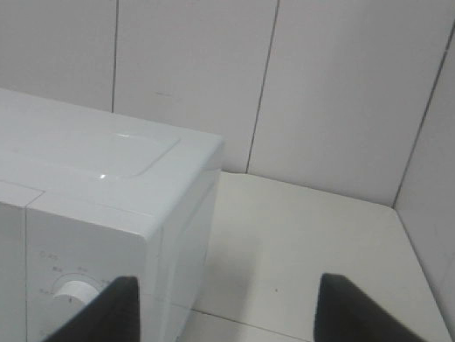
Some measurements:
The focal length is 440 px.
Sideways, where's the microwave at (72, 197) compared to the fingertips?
Left 0.116 meters.
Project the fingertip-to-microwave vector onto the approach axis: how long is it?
0.215 meters.
